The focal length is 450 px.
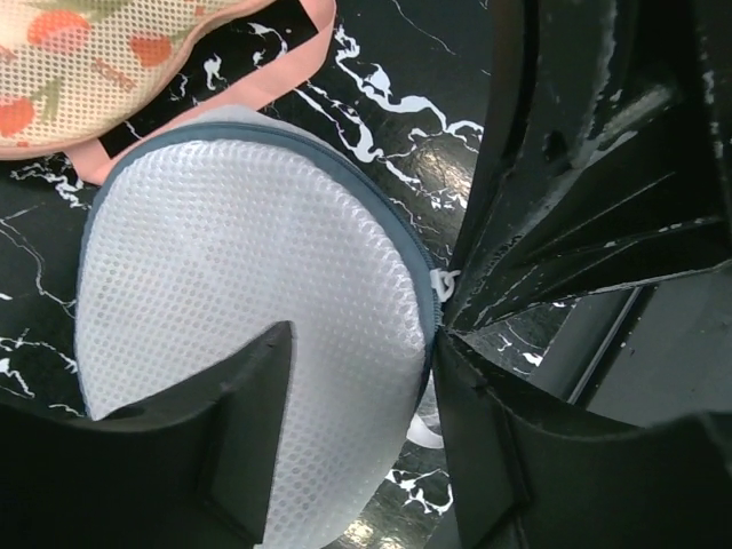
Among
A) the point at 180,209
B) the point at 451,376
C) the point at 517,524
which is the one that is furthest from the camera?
the point at 180,209

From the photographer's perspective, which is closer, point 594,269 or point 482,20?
point 594,269

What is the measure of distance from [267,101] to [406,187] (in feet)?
0.347

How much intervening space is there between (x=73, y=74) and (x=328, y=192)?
0.193 metres

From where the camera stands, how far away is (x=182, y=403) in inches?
3.05

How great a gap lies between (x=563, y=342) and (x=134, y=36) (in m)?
0.323

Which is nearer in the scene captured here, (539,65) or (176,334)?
(539,65)

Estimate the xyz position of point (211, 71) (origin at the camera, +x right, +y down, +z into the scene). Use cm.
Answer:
(-10.0, -13.3, 28.4)

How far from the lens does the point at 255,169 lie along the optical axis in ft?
0.487

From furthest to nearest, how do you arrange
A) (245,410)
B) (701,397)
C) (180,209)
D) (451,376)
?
1. (701,397)
2. (180,209)
3. (451,376)
4. (245,410)

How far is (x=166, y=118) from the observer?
277 mm

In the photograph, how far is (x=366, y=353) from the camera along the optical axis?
14.0 centimetres

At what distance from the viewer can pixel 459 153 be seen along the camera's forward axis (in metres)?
0.304

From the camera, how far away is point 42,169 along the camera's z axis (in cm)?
26.2

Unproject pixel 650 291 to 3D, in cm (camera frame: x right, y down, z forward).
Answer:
(20.2, 0.9, 31.6)

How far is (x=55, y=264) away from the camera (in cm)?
25.8

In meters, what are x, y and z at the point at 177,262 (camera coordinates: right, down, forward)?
(-0.070, -0.006, 0.163)

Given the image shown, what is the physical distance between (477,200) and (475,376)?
0.158ft

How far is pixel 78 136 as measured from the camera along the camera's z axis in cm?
24.3

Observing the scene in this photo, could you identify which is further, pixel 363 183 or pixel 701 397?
pixel 701 397

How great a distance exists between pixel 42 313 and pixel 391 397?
0.746 ft

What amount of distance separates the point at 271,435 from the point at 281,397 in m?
0.013

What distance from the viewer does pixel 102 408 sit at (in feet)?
0.578
